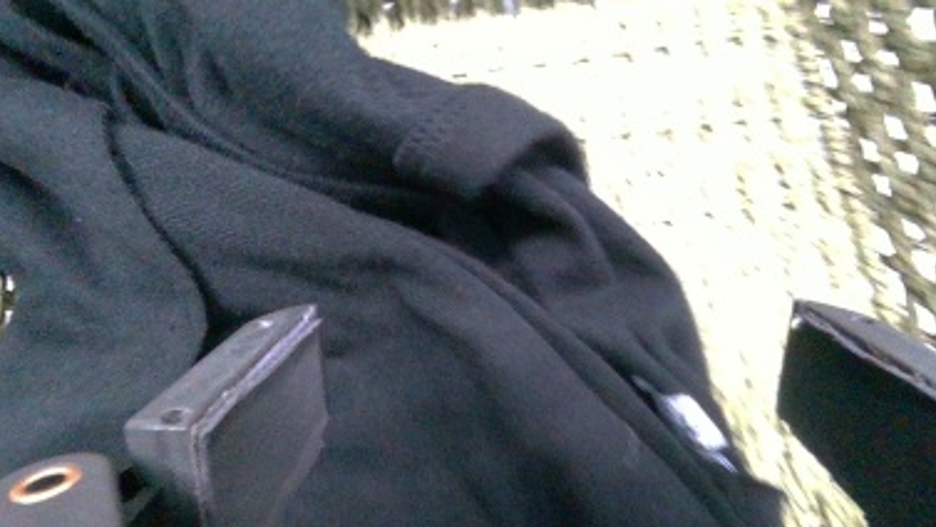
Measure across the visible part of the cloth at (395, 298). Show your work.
Actual span ≈ 16.8 cm
Opposite edges: (18, 298), (684, 298)
Span in pixels = 684 - 18 = 666 px
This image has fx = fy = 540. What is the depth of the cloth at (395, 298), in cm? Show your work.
Distance = focal length * actual span / span in pixels = 540 * 16.8 / 666 = 13.6 cm
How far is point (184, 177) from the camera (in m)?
0.125
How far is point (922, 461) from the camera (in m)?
0.065
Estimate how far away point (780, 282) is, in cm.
16.2
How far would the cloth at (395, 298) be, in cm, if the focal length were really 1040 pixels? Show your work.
Distance = focal length * actual span / span in pixels = 1040 * 16.8 / 666 = 26.2 cm
